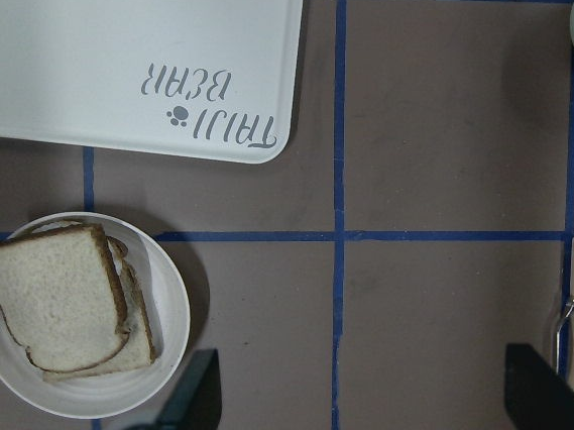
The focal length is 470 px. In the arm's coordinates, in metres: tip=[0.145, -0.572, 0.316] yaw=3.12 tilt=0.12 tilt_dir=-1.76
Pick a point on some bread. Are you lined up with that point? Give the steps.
Bread: at (59, 265)
Going straight down, the gripper lands at: (332, 247)
Error right in the picture ≈ -0.246 m
Error up in the picture ≈ -0.004 m
Picture right, in the arm's axes = (cos(yaw), sin(yaw)) = (cos(3.12), sin(3.12)) = (-1.000, 0.022)
Picture up, in the arm's axes = (-sin(yaw), cos(yaw)) = (-0.022, -1.000)
Move = error right × picture right + error up × picture up = -0.246 × (-1.000, 0.022) + (-0.004) × (-0.022, -1.000) = (0.246, -0.001) m
New position = tip + move = (0.145, -0.572) + (0.246, -0.001) = (0.391, -0.573) m
Distance to move = √(0.246² + (-0.001)²) = 0.246 m
Lined up (within 0.02 m)? 0.246 ≥ 0.02, so no
